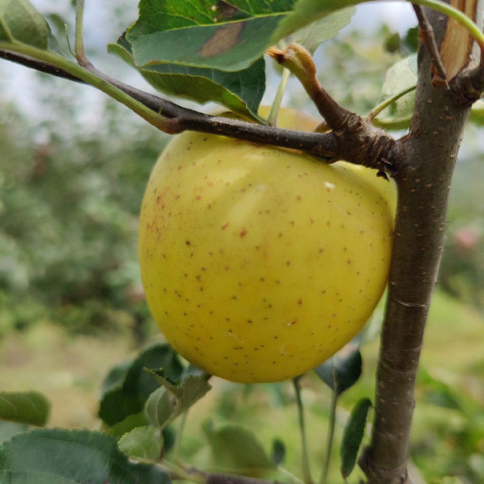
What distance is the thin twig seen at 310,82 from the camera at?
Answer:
15.9 centimetres
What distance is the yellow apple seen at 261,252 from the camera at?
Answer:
16.9 centimetres
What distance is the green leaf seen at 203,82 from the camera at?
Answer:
17.3 centimetres
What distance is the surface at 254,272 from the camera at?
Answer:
17.0 centimetres
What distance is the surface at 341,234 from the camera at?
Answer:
17.6 centimetres
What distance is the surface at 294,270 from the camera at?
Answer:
17.1 centimetres
